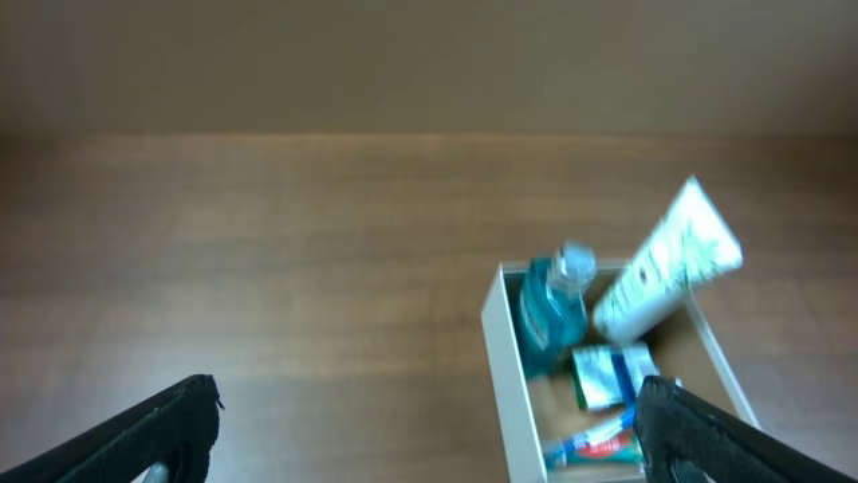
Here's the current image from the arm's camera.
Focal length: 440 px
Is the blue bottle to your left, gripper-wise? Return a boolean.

False

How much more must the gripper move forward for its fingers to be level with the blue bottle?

0.228 m

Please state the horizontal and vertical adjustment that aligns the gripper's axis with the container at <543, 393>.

Right 0.117 m and down 0.264 m

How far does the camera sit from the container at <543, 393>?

0.447 m

